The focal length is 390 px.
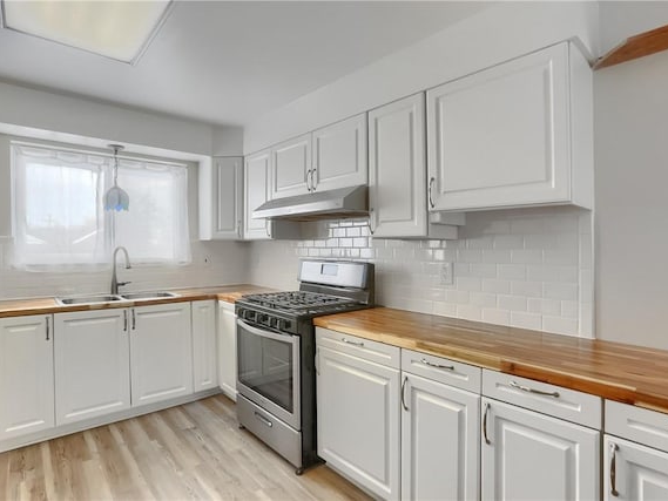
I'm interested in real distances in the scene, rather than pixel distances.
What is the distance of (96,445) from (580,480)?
279 centimetres

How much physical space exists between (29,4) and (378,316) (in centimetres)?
231

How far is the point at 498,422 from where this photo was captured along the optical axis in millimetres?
1468

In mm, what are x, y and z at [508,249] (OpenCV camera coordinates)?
(915, -6, 2033)

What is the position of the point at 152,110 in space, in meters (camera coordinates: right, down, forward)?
(-1.50, -1.15, 3.22)

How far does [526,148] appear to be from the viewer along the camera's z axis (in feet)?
5.45

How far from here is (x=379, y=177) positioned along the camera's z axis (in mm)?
2311

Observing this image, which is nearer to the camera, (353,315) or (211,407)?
(353,315)

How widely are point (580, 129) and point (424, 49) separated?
0.90 m

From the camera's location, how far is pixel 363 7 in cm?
180

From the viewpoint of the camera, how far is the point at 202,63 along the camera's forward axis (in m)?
2.36

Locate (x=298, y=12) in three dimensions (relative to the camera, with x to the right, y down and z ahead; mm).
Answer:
(-165, -1123, 1837)

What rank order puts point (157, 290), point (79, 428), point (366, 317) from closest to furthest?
1. point (366, 317)
2. point (79, 428)
3. point (157, 290)

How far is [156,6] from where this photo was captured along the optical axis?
1.80 m

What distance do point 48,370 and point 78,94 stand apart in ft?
6.41

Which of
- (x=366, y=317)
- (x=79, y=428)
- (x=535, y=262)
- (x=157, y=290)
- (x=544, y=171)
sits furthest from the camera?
(x=157, y=290)

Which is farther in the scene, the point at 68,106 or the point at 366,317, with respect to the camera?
the point at 68,106

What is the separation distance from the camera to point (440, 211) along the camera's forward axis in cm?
202

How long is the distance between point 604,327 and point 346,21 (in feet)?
6.13

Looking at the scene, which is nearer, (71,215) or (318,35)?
(318,35)

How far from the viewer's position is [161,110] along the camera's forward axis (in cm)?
322

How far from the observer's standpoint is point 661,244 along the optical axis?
5.16 feet

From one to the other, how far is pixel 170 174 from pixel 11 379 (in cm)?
206
